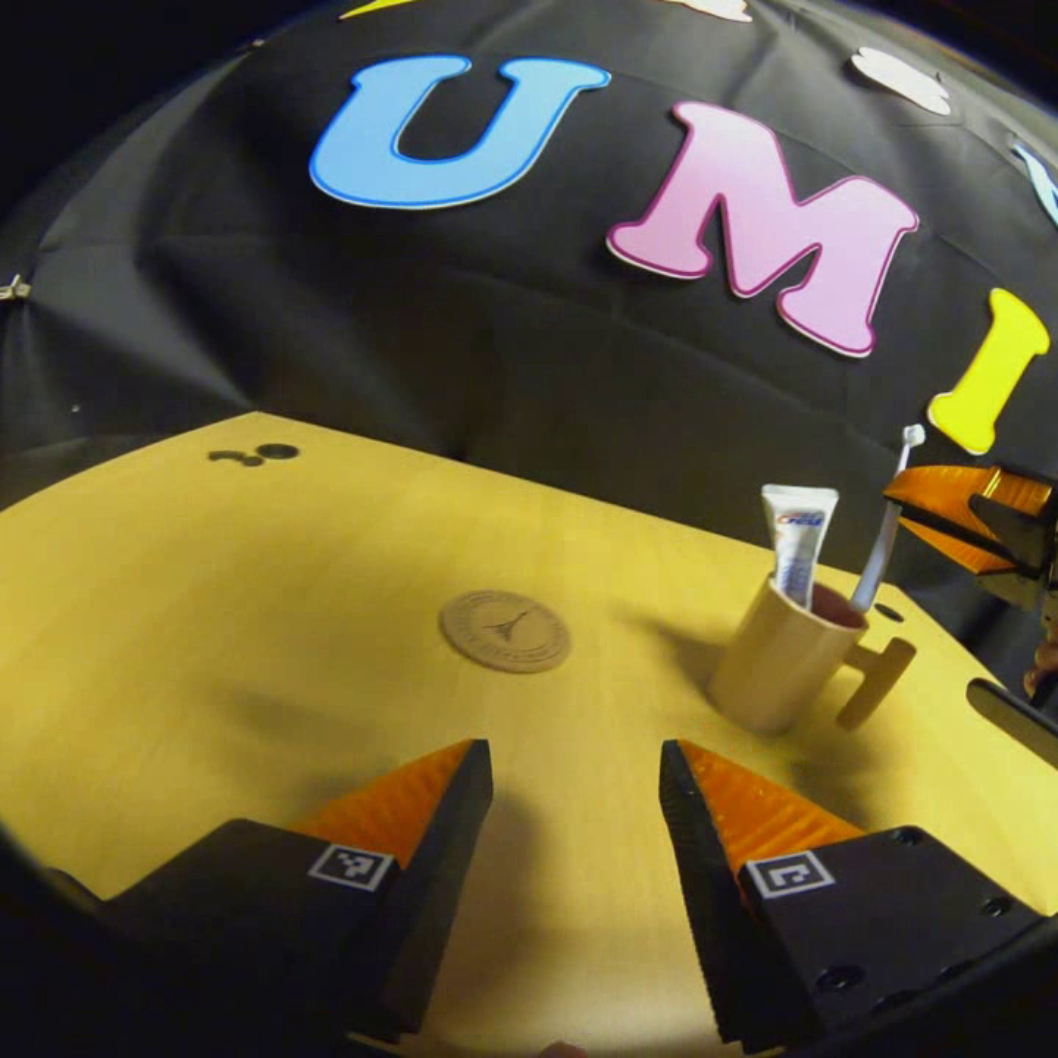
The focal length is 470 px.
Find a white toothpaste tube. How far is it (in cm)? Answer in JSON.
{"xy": [797, 535], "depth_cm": 27.9}
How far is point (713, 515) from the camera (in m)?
0.640
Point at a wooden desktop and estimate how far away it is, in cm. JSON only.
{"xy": [206, 647], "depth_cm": 18.9}
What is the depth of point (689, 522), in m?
0.648
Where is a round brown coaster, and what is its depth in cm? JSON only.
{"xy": [504, 631], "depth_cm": 30.9}
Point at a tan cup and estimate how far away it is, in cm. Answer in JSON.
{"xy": [776, 673], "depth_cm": 25.9}
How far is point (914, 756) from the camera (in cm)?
27.1
